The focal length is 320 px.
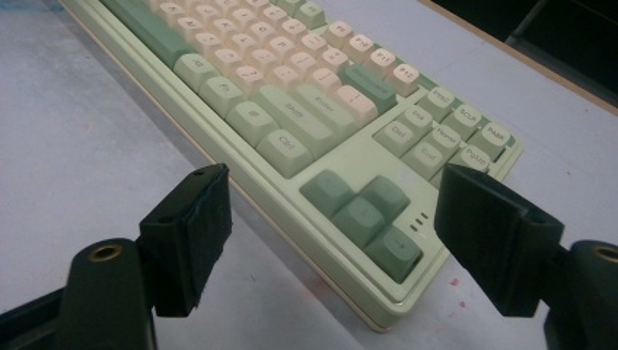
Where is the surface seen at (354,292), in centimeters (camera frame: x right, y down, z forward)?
(1.9, 4.8, 12.9)

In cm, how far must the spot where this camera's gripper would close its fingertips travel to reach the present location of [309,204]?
2.8

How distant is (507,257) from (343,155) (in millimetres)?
98

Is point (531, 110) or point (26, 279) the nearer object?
point (26, 279)

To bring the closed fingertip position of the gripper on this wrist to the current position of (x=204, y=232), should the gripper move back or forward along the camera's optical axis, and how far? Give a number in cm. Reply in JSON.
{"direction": "back", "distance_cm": 3.5}

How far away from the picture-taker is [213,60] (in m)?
0.18

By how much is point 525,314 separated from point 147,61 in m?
0.20

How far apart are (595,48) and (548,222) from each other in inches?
65.89

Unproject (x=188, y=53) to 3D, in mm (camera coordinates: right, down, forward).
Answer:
(-68, -69, 179)

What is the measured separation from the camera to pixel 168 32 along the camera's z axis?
0.18 metres

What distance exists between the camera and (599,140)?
29.4cm

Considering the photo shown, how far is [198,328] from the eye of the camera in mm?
118

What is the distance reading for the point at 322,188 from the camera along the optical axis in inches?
5.44

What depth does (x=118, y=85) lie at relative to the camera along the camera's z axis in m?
0.19

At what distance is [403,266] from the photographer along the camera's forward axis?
125 millimetres

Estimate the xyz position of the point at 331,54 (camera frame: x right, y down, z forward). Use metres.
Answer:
(0.015, -0.076, 0.200)

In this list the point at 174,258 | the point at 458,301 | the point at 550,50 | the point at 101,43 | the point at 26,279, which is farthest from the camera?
the point at 550,50

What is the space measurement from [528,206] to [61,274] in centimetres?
15.3

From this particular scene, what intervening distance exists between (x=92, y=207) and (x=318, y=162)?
0.335 feet

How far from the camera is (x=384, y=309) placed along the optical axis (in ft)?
0.40

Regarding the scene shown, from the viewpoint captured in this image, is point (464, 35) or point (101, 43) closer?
point (101, 43)

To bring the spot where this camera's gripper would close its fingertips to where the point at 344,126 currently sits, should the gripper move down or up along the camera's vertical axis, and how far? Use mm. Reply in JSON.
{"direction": "up", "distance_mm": 32}

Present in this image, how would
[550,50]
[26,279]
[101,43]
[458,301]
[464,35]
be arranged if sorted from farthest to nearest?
1. [550,50]
2. [464,35]
3. [101,43]
4. [458,301]
5. [26,279]

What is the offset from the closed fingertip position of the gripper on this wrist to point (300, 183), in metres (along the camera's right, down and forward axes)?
(-0.012, -0.003, 0.033)

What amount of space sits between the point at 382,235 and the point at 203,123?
0.10m

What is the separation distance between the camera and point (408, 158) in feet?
0.55
